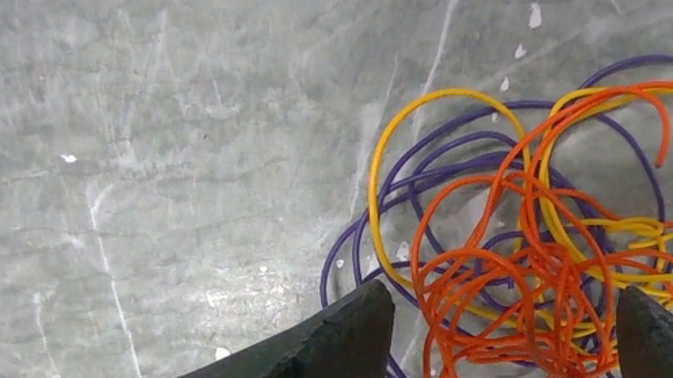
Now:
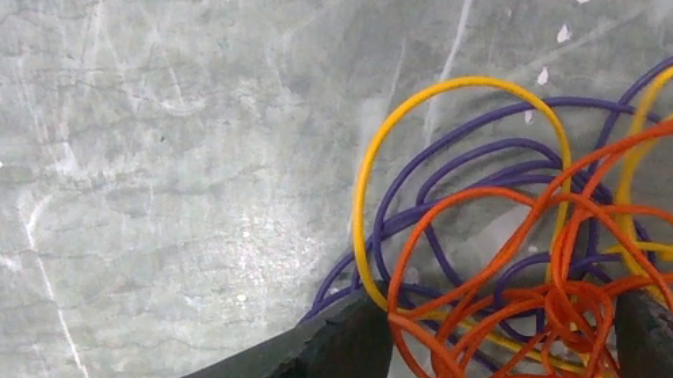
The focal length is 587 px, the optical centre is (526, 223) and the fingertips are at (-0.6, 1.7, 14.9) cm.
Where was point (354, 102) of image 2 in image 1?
[357, 106]
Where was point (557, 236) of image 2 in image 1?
[523, 211]
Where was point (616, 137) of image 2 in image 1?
[565, 131]
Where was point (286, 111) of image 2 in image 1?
[303, 114]
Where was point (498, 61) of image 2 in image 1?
[470, 73]
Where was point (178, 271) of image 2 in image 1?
[212, 247]
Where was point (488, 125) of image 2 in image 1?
[463, 125]
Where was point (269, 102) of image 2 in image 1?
[290, 106]
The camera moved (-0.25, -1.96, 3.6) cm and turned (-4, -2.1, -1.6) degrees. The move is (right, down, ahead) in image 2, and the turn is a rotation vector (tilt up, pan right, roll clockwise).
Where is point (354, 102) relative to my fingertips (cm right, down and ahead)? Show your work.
In image 1: (357, 106)
Lens distortion: small
Corrected for the turn = (357, 106) rotated by (4, 2.1, 1.6) degrees = (381, 60)
Parallax in y = 60 - 102 = -42 px
Pixels from centre = 60 - 223 = -163 px
Depth = (focal length * move down - pixels from centre * move ahead) / parallax = (587 * (-1.96) - (-163) * 3.6) / (-42) = (-1150.52 - (-586.8)) / (-42) = -563.72 / (-42) = 13.4 cm
Right of the camera = (x - centre x) * depth / focal length = (354 - 526) * 13.4 / 587 = -3.9 cm
Down from the camera = (y - centre y) * depth / focal length = (102 - 223) * 13.4 / 587 = -2.8 cm
Offset = (right, down, depth) - fingertips = (-3.9, -2.8, 13.4) - (-0.6, 1.7, 14.9) = (-3.3, -4.5, -1.5) cm
Would closing now pinch that exact spot? no
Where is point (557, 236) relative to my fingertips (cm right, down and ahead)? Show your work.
In image 1: (523, 211)
Lens distortion: small
Corrected for the turn = (523, 211) rotated by (4, 2.1, 1.6) degrees = (545, 170)
Parallax in y = 170 - 236 = -66 px
Pixels from centre = 170 - 223 = -53 px
Depth = (focal length * move down - pixels from centre * move ahead) / parallax = (587 * (-1.96) - (-53) * 3.6) / (-66) = (-1150.52 - (-190.8)) / (-66) = -959.72 / (-66) = 14.5 cm
Right of the camera = (x - centre x) * depth / focal length = (557 - 526) * 14.5 / 587 = 0.8 cm
Down from the camera = (y - centre y) * depth / focal length = (236 - 223) * 14.5 / 587 = 0.3 cm
Offset = (right, down, depth) - fingertips = (0.8, 0.3, 14.5) - (-0.6, 1.7, 14.9) = (1.4, -1.4, -0.4) cm
Would closing now pinch that exact spot? maybe
